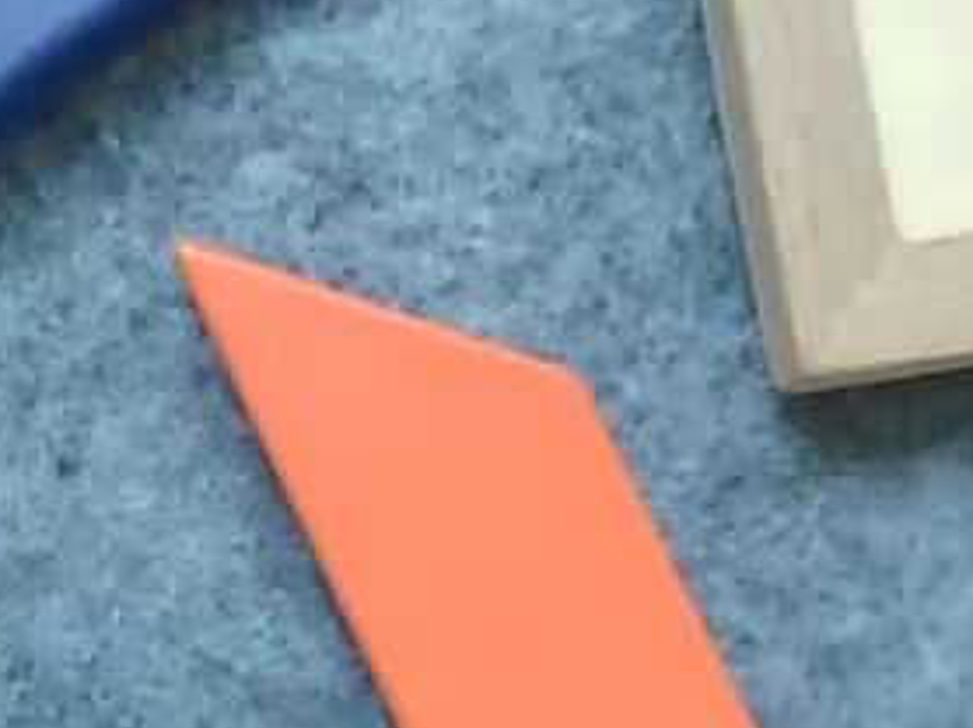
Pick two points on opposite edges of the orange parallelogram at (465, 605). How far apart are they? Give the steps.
Physical size ≈ 2.5 cm
Endpoints: (361, 657), (650, 514)
Apparent size = √((650 − 361)² + (657 − 514)²) = 322 px
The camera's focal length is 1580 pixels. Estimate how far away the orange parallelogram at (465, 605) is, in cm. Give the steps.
Depth = focal length × physical size ÷ apparent size = 1580 × 2.5 ÷ 322 = 12.3 cm
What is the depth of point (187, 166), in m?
0.134
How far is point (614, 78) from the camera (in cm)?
13.3
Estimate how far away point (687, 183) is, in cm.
13.3
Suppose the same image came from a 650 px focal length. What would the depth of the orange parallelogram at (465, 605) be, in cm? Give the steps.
Depth = focal length × physical size ÷ apparent size = 650 × 2.5 ÷ 322 = 5.0 cm
